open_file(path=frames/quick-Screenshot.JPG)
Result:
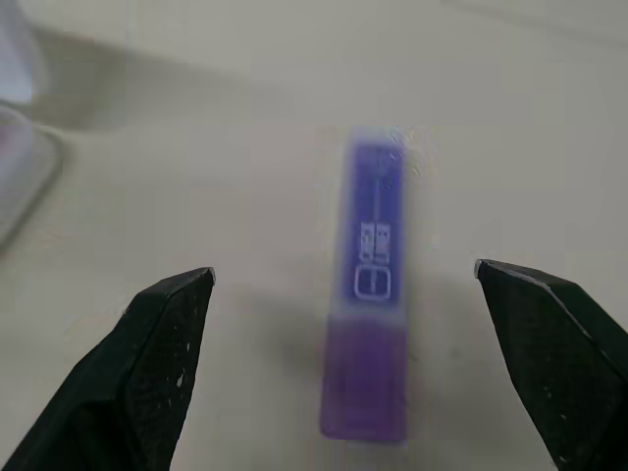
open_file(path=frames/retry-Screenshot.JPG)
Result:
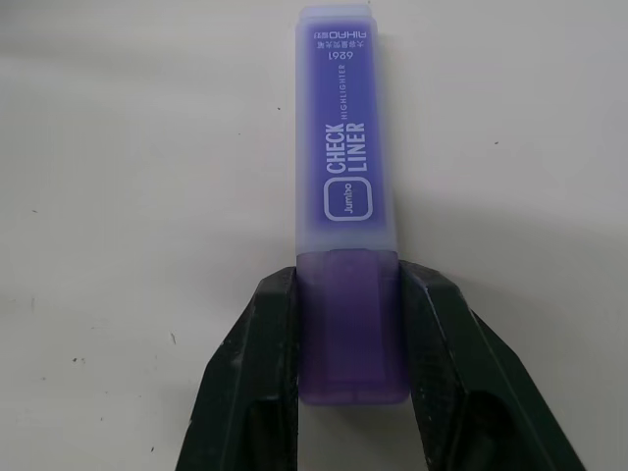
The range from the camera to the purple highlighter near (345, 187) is 95 millimeters.
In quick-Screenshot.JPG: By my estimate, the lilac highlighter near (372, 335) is 126 millimeters from the camera.
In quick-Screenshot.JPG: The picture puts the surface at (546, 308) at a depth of 73 millimeters.
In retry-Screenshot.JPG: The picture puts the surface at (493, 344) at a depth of 64 millimeters.
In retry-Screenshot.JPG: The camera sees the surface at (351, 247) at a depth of 89 millimeters.
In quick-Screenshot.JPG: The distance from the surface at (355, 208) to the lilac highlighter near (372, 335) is 47 millimeters.
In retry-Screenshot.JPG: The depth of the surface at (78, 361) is 101 millimeters.
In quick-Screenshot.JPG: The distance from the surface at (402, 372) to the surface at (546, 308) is 58 millimeters.
